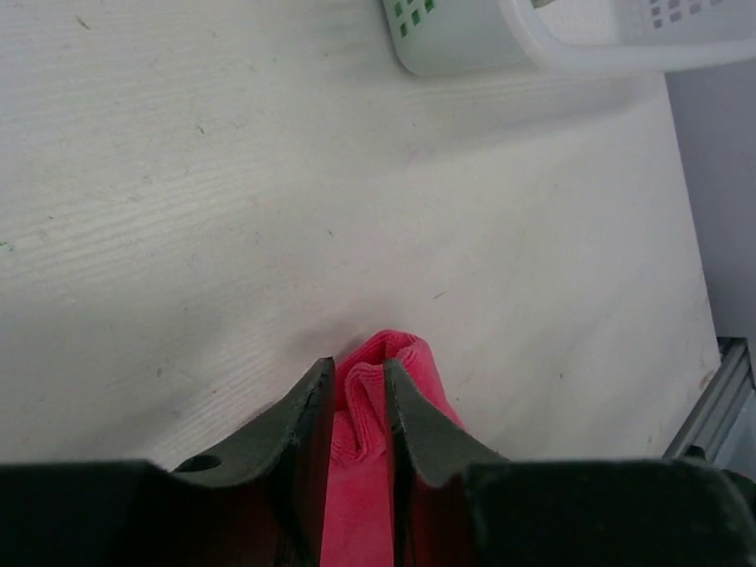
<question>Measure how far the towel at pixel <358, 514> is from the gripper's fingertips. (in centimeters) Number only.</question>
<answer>12.3</answer>
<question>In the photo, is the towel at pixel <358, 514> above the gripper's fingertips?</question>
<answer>no</answer>
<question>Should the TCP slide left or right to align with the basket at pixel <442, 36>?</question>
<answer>right</answer>
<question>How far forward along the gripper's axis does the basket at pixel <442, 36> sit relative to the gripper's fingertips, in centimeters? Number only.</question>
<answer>15.6</answer>
